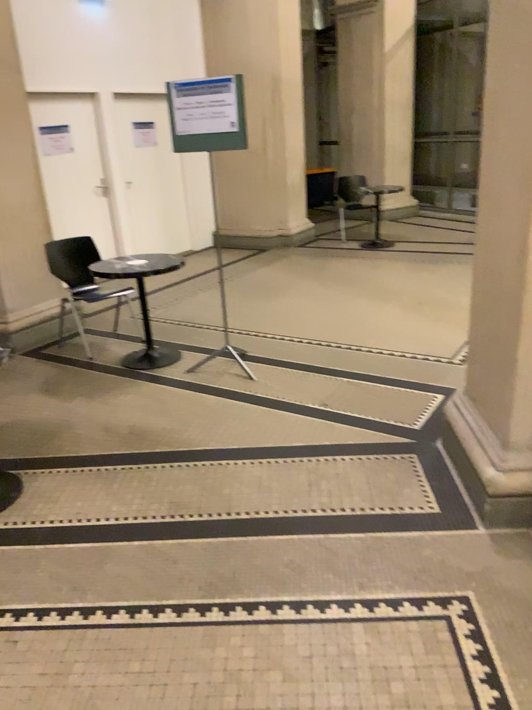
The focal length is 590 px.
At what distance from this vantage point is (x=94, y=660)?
1842 mm

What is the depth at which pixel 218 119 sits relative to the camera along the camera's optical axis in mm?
3494

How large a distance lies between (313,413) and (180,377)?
1.05 metres

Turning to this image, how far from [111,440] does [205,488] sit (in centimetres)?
74

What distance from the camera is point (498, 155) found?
2295 millimetres

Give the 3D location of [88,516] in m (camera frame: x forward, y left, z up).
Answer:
(2.56, 0.77, -0.73)

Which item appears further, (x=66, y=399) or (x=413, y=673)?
(x=66, y=399)

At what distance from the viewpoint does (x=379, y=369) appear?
3.88m

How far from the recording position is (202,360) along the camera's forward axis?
420 centimetres

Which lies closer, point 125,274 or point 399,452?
point 399,452

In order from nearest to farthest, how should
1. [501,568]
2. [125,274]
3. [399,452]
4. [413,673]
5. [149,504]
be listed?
[413,673] < [501,568] < [149,504] < [399,452] < [125,274]

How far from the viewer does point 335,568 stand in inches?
84.7

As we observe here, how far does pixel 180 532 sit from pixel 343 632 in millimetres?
817

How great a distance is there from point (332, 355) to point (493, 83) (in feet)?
7.35

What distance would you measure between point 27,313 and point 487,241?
11.9 feet

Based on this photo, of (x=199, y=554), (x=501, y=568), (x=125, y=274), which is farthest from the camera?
(x=125, y=274)

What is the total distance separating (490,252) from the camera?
2.43 meters

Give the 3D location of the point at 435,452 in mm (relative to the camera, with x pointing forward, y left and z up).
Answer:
(2840, -821, -505)

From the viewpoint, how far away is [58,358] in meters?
4.43

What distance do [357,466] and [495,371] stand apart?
2.58 feet

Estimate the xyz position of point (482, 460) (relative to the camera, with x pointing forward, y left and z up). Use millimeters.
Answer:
(2402, -887, -461)

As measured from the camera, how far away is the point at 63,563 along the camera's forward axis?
2.28 m

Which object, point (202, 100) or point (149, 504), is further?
point (202, 100)
